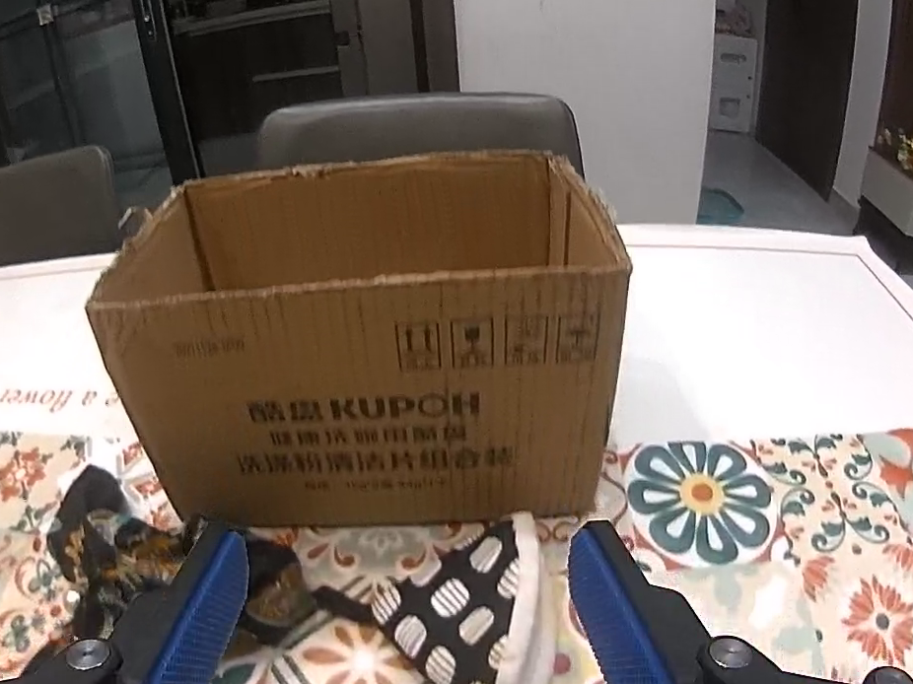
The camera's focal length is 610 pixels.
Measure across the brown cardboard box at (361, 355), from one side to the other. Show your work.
Actual span ≈ 20.6 cm
Opposite edges: (353, 163), (369, 526)
Span in pixels = √((369 - 353)² + (526 - 163)²) = 363 px
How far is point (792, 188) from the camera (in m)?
2.37
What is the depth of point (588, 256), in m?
0.29
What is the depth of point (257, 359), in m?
0.25
